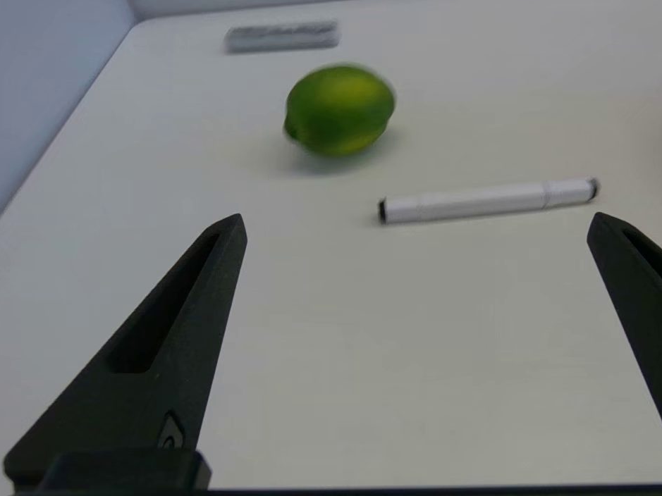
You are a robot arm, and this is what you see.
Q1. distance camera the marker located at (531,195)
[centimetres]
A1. Roughly 31 centimetres.

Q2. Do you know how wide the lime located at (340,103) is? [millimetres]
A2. Looks like 74 millimetres.

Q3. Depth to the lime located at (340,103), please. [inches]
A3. The lime located at (340,103) sits about 13 inches away.

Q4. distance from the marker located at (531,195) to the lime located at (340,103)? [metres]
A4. Close to 0.15 metres.

